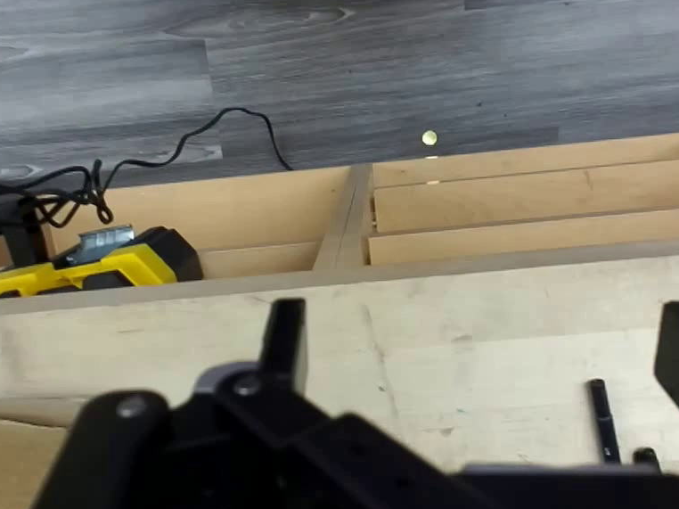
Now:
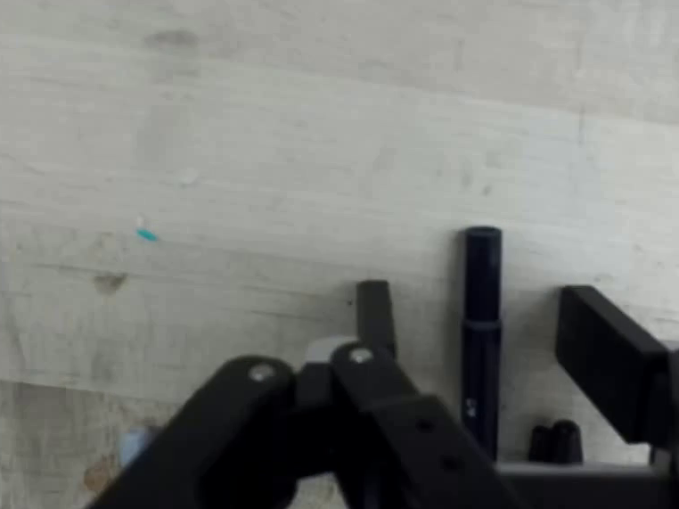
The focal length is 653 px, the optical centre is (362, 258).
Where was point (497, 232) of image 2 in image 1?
[601, 380]
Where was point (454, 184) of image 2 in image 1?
[580, 366]
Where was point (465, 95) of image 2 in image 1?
[578, 333]
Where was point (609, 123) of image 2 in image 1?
[636, 331]
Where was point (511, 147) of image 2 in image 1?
[599, 348]
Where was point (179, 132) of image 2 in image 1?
[468, 370]
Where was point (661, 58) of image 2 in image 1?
[650, 305]
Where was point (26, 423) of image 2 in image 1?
hidden
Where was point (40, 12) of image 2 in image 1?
[411, 340]
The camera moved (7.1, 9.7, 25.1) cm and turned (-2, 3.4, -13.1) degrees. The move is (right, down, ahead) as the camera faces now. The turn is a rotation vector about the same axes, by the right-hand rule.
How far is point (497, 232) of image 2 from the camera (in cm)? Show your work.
In image 1: (601, 380)
Lens distortion: small
Without the rotation = (601, 380) rotated by (2, -3.4, 13.1) degrees = (527, 400)
Shift in y = 400 - 232 = 168 px
Pixels from centre = 400 - 258 = 142 px
Depth = (focal length * move down - pixels from centre * move ahead) / shift = (653 * 9.7 - 142 * 25.1) / 168 = (6334.1 - 3564.2) / 168 = 2769.9 / 168 = 16.5 cm
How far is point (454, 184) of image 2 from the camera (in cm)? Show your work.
In image 1: (580, 366)
Lens distortion: small
Without the rotation = (580, 366) rotated by (2, -3.4, 13.1) degrees = (510, 382)
Shift in y = 382 - 184 = 198 px
Pixels from centre = 382 - 258 = 124 px
Depth = (focal length * move down - pixels from centre * move ahead) / shift = (653 * 9.7 - 124 * 25.1) / 198 = (6334.1 - 3112.4) / 198 = 3221.7 / 198 = 16.3 cm
